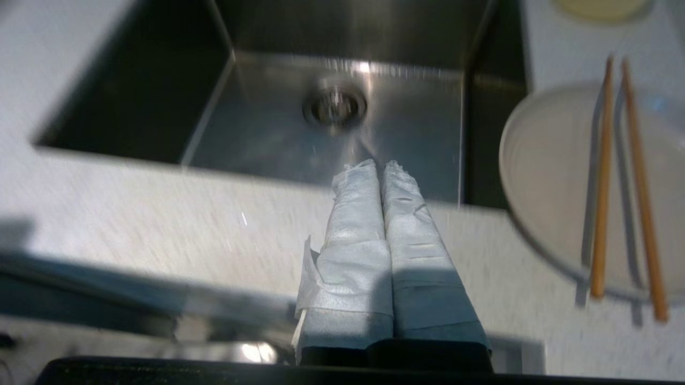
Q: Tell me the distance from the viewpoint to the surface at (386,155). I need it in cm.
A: about 59.8 centimeters
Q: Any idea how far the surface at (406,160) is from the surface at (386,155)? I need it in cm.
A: about 3.6 centimeters
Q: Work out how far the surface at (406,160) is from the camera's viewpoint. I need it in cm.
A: about 58.8 centimeters
